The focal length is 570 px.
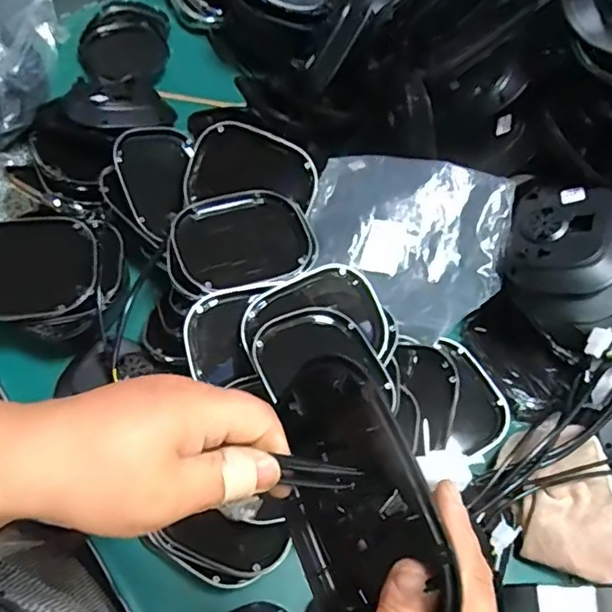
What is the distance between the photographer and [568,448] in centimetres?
57.5

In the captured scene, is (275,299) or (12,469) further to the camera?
(275,299)

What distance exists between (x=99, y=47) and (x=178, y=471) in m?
0.816

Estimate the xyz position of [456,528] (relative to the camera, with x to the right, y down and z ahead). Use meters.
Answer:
(0.066, 0.098, 0.244)

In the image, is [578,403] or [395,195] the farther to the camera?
[395,195]

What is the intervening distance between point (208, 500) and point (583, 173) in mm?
552

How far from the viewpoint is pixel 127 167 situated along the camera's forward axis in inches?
26.58

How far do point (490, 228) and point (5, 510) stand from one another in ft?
1.888

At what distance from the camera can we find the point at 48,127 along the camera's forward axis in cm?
75.0

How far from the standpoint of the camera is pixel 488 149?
68.1cm

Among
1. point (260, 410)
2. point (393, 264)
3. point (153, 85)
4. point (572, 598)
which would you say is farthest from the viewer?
point (153, 85)

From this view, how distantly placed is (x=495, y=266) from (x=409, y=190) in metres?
0.130

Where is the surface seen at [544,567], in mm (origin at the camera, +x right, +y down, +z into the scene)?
(241, 266, 567)

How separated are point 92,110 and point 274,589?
617 millimetres

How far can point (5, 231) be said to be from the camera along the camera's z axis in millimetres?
630

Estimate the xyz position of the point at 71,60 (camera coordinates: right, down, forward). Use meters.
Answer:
(-0.338, -0.345, 0.842)

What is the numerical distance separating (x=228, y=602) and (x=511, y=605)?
0.282 meters

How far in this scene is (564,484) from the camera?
59.0 cm

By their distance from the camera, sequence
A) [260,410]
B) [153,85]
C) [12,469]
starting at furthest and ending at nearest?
[153,85]
[260,410]
[12,469]

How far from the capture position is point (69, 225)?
0.627m

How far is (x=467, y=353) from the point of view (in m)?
0.678

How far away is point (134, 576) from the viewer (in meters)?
0.535

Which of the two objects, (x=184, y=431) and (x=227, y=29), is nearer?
(x=184, y=431)
